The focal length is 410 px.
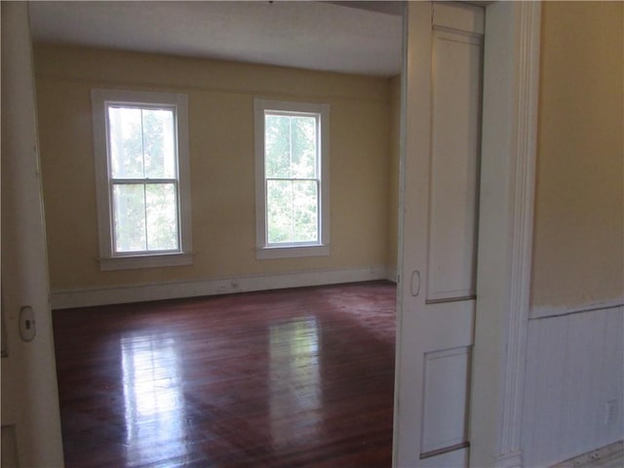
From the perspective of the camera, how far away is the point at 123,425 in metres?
2.38

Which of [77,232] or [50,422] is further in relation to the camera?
[77,232]

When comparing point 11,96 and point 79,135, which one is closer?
point 11,96

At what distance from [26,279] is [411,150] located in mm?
1353

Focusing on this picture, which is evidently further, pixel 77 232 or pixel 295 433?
pixel 77 232

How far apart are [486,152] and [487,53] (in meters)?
0.40

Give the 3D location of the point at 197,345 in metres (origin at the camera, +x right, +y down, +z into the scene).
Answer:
(-1.01, 0.99, 3.62)

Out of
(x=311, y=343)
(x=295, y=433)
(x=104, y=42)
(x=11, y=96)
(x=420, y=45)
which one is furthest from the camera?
(x=104, y=42)

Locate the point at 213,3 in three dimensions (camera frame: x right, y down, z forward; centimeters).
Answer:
(-83, -193, 343)

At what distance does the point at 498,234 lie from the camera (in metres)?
1.65

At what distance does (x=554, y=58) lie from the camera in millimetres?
1671

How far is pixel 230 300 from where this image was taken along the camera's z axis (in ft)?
16.7

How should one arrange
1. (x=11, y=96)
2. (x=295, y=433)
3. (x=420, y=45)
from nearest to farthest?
(x=11, y=96), (x=420, y=45), (x=295, y=433)

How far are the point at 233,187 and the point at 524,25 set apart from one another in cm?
418

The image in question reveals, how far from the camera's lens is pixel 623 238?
6.33 ft

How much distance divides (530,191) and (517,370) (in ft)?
2.47

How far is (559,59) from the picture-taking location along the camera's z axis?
5.51ft

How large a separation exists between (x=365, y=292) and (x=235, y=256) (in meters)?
1.80

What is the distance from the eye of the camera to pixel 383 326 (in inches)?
164

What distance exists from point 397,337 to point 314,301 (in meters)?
3.40

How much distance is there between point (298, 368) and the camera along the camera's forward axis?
3.17 metres

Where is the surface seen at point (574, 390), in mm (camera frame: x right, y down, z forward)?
(1231, 733, 1919)

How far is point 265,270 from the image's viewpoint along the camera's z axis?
18.4 feet
